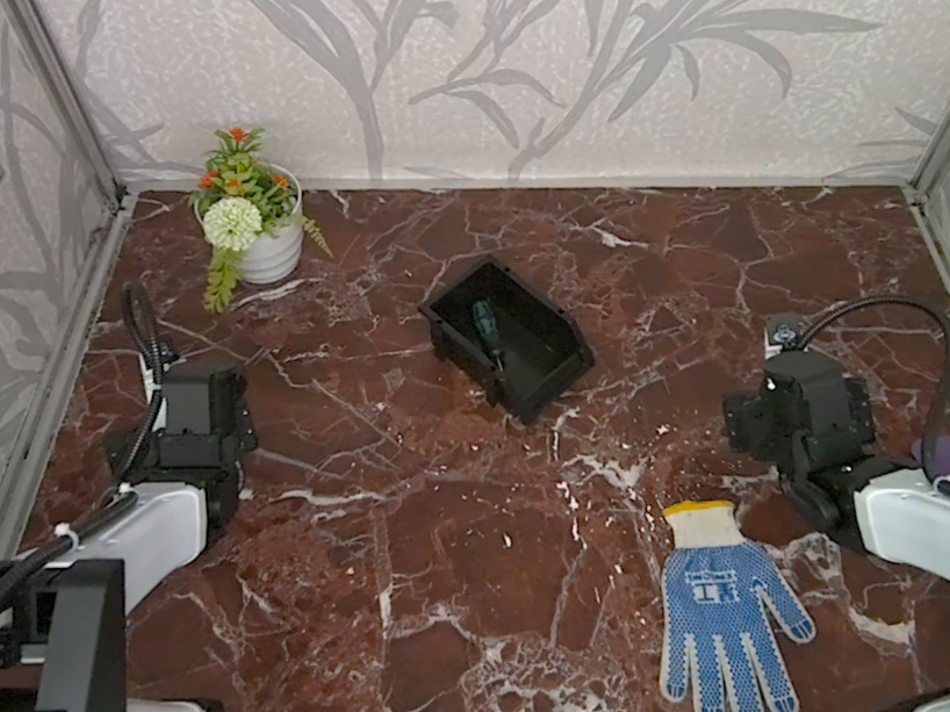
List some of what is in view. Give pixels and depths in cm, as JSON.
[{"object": "potted artificial plant", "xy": [246, 207], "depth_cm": 99.0}, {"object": "blue dotted work glove", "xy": [722, 595], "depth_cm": 86.3}]
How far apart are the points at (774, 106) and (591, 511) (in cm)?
62.1
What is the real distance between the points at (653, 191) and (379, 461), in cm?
55.7
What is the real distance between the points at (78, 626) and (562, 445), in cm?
60.8
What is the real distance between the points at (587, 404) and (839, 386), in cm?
35.0
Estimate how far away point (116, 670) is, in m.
0.454
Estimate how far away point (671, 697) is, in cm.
80.4
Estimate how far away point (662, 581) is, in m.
0.872
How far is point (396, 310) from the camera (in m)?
1.102
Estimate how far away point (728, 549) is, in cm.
89.7
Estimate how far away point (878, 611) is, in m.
0.858
